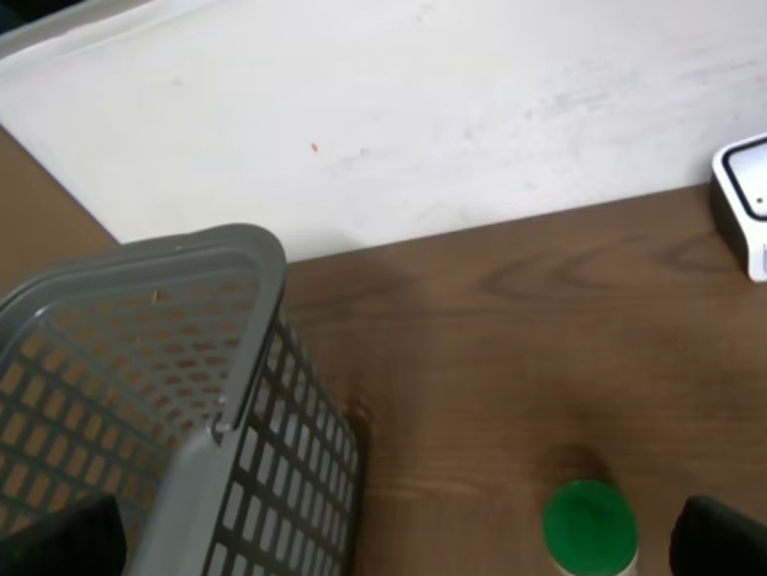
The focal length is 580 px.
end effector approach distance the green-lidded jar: 24.2 centimetres
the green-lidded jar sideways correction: right 14.2 centimetres
